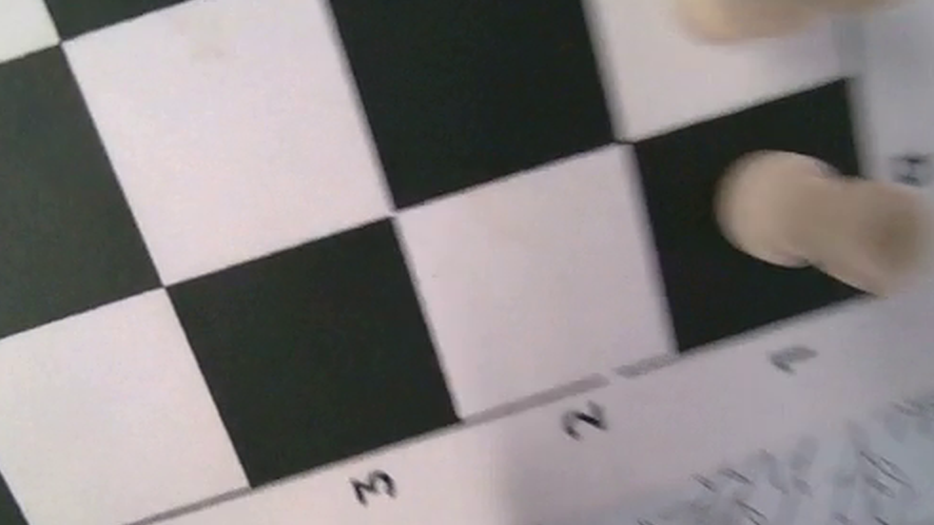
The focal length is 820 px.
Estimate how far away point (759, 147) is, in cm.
12.7
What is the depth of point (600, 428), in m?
0.14
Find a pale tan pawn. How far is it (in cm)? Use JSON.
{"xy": [805, 217], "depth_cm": 11.2}
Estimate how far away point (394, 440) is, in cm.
13.7
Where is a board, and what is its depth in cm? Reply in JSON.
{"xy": [183, 280], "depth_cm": 12.6}
